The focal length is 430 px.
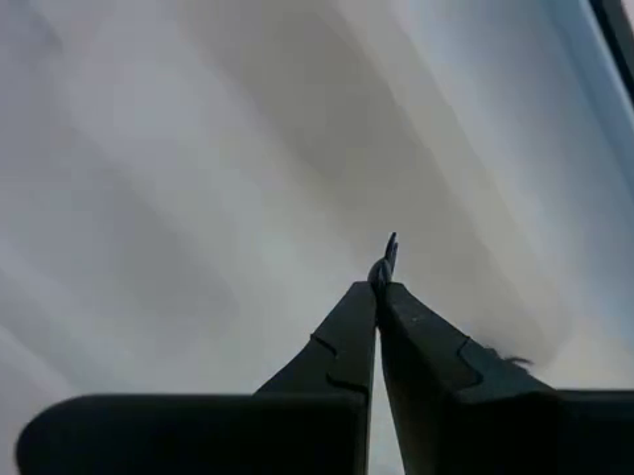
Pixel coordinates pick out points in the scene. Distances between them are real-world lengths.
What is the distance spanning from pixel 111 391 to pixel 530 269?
16.6 cm

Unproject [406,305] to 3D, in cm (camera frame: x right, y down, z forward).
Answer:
(1.9, 1.4, 9.1)

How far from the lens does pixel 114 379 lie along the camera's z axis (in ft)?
0.525

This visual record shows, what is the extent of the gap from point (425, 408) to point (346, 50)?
0.375 feet

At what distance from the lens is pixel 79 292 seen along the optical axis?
150mm

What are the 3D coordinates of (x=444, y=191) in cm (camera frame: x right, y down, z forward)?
(4.7, -1.7, 15.6)

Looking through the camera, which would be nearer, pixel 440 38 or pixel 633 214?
pixel 440 38

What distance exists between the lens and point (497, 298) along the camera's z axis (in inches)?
6.73

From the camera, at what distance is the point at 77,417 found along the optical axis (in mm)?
35

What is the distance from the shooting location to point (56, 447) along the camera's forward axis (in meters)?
0.036

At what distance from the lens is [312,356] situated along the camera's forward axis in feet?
0.226

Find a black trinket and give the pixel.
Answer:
(382, 272)

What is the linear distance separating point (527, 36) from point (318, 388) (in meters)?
0.144

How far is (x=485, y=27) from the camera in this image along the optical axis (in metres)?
0.141

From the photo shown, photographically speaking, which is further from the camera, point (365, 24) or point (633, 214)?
point (633, 214)

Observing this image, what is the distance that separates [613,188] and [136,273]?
182 mm

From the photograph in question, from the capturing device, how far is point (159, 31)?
13.3 centimetres
